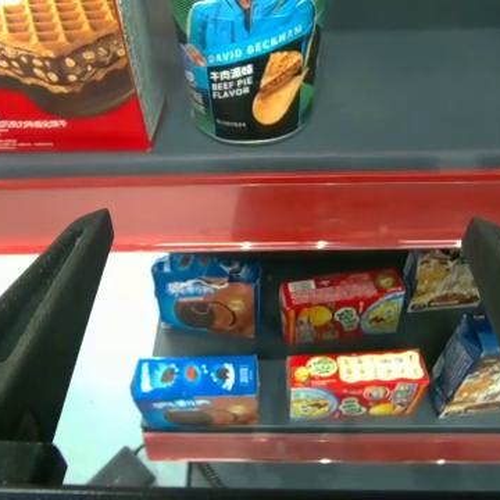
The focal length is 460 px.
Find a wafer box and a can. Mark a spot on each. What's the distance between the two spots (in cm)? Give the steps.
Wafer box: pixel (45, 70), depth: about 19.5 cm
Can: pixel (250, 63), depth: about 19.6 cm
Offset in the image plane: about 8.9 cm
Depth offset = 19.6 - 19.5 = 0.1 cm
Total distance = sqrt(offset in the image plane^2 + depth offset^2) = sqrt(8.9^2 + 0.1^2) = 8.9 cm
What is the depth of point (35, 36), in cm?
18.5
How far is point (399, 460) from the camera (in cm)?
52.4
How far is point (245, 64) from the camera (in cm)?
19.7
